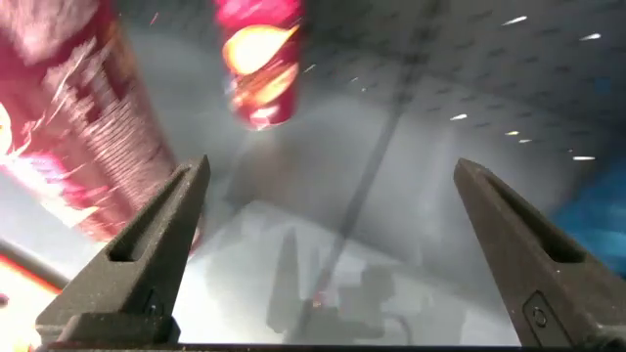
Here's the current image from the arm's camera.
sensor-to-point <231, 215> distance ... 28.3 centimetres.
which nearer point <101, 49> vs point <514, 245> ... Point <514, 245>.
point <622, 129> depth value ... 25.8 centimetres.
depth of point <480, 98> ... 30.0 centimetres.
